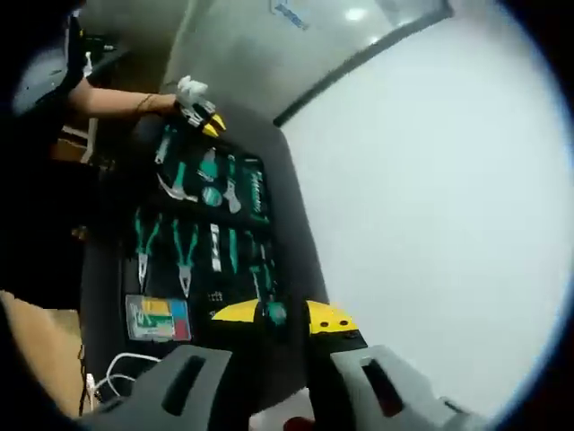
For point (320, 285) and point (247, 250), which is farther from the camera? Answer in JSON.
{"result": "point (320, 285)"}
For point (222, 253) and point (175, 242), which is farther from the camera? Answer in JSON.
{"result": "point (222, 253)"}
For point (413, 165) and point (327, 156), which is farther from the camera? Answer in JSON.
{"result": "point (327, 156)"}
